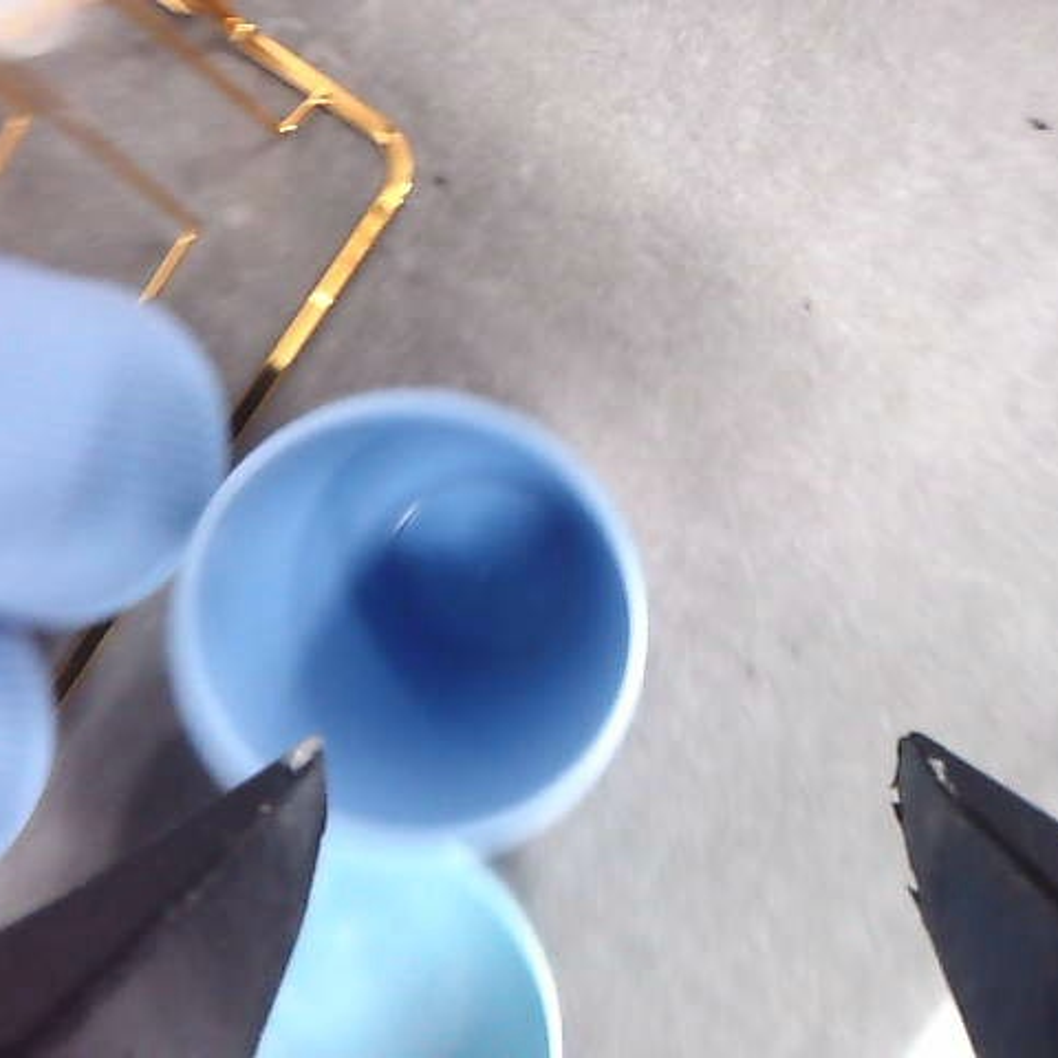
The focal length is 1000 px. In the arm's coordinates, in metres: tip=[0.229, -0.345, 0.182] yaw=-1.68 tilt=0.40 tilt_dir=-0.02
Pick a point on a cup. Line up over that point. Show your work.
Cup: pixel (408, 585)
Spot straight below the gripper: (639, 654)
Gap right in the picture ≈ -0.065 m
Gap up in the picture ≈ 0.021 m
Picture right, in the arm's axes = (cos(yaw), sin(yaw)) = (cos(-1.68), sin(-1.68)) = (-0.109, -0.994)
Picture up, in the arm's axes = (-sin(yaw), cos(yaw)) = (0.994, -0.109)
Move = gap right * picture right + gap up * picture up = -0.065 * (-0.109, -0.994) + 0.021 * (0.994, -0.109) = (0.028, 0.062) m
New position = tip + move = (0.229, -0.345) + (0.028, 0.062) = (0.257, -0.283) m
Distance to move = sqrt(0.028^2 + 0.062^2) = 0.068 m
Lined up to begin with (within 0.02 m)? 0.068 >= 0.02, so no
